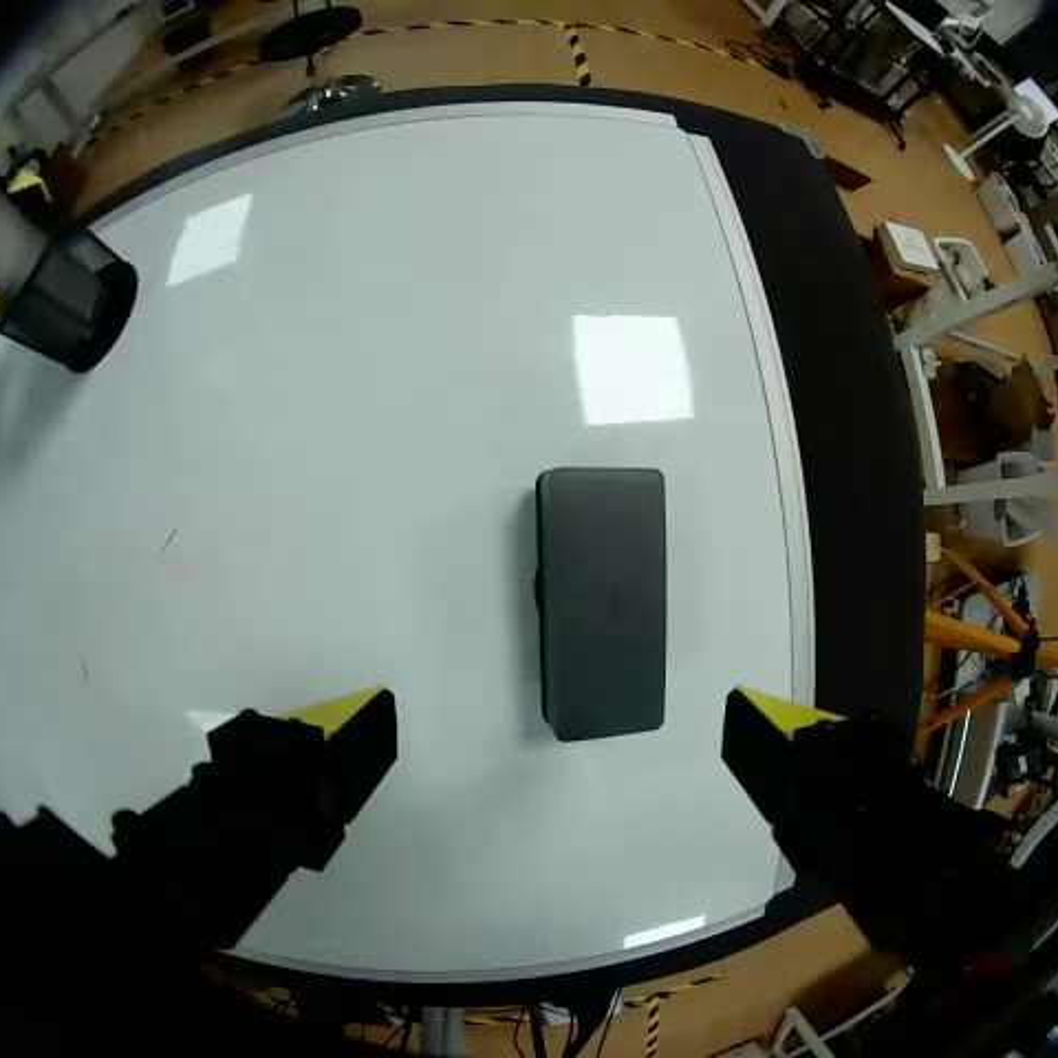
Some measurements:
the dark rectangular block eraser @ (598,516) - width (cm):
5.0
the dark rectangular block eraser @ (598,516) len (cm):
10.7
